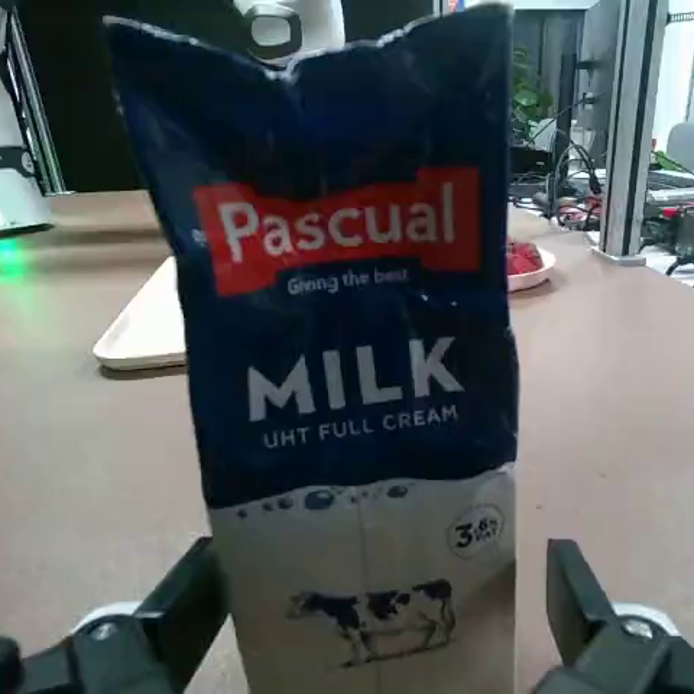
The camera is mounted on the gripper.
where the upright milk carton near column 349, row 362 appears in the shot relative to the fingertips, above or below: Above.
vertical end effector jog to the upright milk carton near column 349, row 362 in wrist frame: Up by 2.2 in.
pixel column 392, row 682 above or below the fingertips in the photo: Below.
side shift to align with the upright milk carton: Left by 0.2 in.
